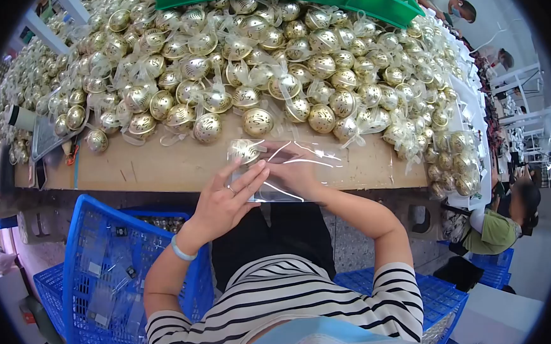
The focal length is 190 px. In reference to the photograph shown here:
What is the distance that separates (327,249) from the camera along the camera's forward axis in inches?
21.90

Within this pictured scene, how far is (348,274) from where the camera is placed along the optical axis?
1.137 m

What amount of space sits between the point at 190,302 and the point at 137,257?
13.94 inches

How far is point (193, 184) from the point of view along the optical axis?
359 mm

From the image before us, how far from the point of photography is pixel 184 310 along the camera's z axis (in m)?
0.501

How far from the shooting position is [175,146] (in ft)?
1.170

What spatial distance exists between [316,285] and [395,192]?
1.226m

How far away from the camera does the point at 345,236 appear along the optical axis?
3.948 feet

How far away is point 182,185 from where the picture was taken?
14.02 inches

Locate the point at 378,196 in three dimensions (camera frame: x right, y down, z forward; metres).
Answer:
(0.764, 0.175, 1.281)

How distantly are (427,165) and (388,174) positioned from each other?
183mm

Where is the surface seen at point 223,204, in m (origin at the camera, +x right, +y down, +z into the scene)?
(-0.082, 0.051, 0.294)

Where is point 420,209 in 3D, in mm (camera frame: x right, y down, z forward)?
(1306, 325, 1359)

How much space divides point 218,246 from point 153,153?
1.040ft

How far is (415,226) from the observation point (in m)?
1.308

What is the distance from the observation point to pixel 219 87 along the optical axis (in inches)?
12.75

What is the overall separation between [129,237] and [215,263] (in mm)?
511
